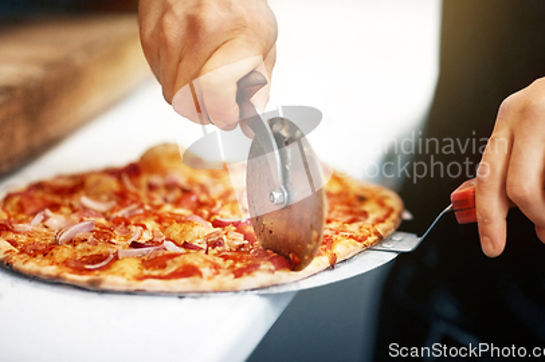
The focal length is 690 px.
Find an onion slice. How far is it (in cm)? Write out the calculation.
Position in the image: (140, 251)
Endpoints: (118, 255), (164, 247)
Size in pixels = √((164 − 118)² + (255 − 247)²) = 47 px
Physical size ≈ 3.4 cm
Depth = focal length × physical size ÷ size in pixels = 690 × 3.4 ÷ 47 = 49.9 cm
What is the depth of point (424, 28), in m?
0.680
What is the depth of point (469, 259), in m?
0.597
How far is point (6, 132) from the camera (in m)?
0.706
